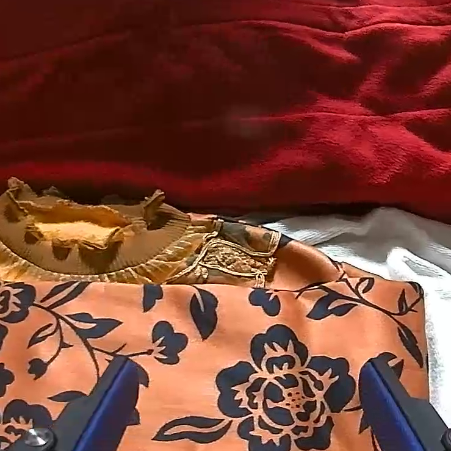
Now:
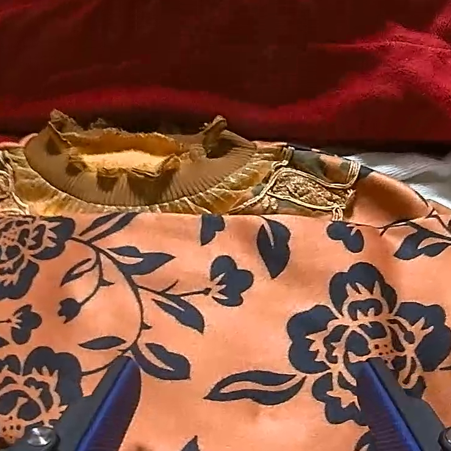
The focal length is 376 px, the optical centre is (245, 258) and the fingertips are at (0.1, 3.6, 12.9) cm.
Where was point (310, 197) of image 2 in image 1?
[236, 265]
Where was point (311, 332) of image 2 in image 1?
[235, 384]
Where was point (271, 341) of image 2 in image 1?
[203, 392]
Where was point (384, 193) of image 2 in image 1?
[300, 260]
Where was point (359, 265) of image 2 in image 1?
[276, 327]
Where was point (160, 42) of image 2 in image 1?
[105, 114]
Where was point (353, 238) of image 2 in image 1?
[271, 304]
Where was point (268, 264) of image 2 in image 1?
[199, 328]
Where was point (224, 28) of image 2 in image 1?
[161, 101]
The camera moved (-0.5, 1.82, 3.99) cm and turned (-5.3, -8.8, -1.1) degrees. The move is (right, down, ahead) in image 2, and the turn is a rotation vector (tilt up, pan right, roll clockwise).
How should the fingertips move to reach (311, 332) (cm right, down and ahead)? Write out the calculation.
Match in image 1: (235, 384)
Lens distortion: small
Corrected for the turn = (235, 384) rotated by (5.3, 8.8, 1.1) degrees = (290, 347)
Shift in x = 290 - 311 = -21 px
Pixels from centre = 290 - 245 = 45 px
Depth = (focal length * move right - pixels from centre * move ahead) / shift = (376 * (-0.5) - 45 * 3.99) / (-21) = (-188 - 179.55) / (-21) = -367.55 / (-21) = 17.5 cm
Right of the camera = (x - centre x) * depth / focal length = (311 - 245) * 17.5 / 376 = 3.1 cm
Down from the camera = (y - centre y) * depth / focal length = (332 - 258) * 17.5 / 376 = 3.4 cm
Offset = (right, down, depth) - fingertips = (3.1, 3.4, 17.5) - (0.1, 3.6, 12.9) = (3.0, -0.2, 4.6) cm
Between the fingers? no
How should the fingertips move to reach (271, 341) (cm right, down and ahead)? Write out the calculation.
Match in image 1: (203, 392)
Lens distortion: too large to triangulate
Depth by eye ~ 16.5 cm
Right of the camera = (x - centre x) * depth / focal length = (271 - 245) * 16.5 / 376 = 1.1 cm
Down from the camera = (y - centre y) * depth / focal length = (341 - 258) * 16.5 / 376 = 3.6 cm
Offset = (right, down, depth) - fingertips = (1.1, 3.6, 16.5) - (0.1, 3.6, 12.9) = (1.0, 0.0, 3.6) cm
Between the fingers? no
